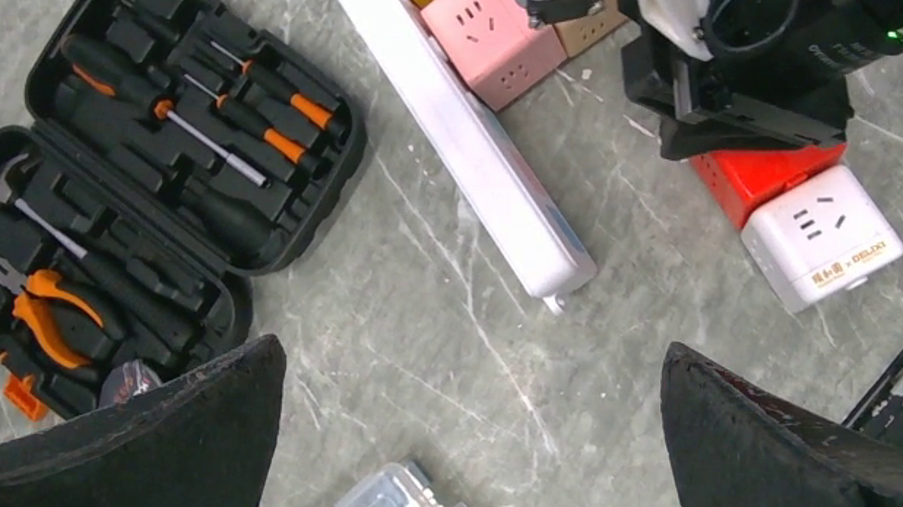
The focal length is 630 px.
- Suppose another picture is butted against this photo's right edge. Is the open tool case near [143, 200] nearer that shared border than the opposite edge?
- No.
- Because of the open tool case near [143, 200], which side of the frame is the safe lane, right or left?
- Right.
